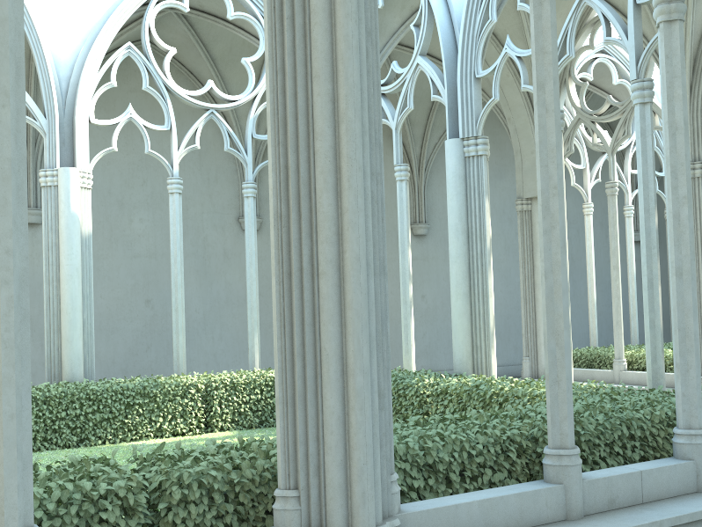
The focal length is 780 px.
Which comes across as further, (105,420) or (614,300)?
(614,300)

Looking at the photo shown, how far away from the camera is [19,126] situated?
3.59 meters

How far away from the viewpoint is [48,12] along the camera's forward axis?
12.6 m

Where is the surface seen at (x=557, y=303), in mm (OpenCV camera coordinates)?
(1344, 258, 5064)

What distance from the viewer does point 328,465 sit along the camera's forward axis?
4027 millimetres

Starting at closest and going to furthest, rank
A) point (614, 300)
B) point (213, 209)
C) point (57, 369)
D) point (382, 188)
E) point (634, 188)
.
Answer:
point (382, 188)
point (57, 369)
point (614, 300)
point (213, 209)
point (634, 188)

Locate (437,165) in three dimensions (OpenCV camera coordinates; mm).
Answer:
(2256, -2535, 20391)

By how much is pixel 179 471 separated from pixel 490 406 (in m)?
5.06

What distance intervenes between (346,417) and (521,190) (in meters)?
12.9

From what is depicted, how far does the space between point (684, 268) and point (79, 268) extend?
8.70 meters

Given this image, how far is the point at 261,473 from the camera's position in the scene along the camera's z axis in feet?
15.4

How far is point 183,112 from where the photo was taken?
56.3 ft

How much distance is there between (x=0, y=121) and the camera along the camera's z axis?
3493mm

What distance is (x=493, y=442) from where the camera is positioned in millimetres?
5292

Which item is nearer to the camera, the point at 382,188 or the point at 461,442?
the point at 382,188

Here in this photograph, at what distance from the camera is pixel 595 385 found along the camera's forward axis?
819 cm

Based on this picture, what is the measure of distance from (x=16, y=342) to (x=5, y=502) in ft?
2.28

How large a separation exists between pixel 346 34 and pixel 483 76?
6.58 metres

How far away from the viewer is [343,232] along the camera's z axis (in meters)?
4.10

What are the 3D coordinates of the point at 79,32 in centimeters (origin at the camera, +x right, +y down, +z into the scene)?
(-434, -368, 1266)

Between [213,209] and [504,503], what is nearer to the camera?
[504,503]

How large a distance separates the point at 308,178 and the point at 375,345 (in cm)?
96

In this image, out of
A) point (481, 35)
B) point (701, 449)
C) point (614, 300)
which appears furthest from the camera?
point (614, 300)
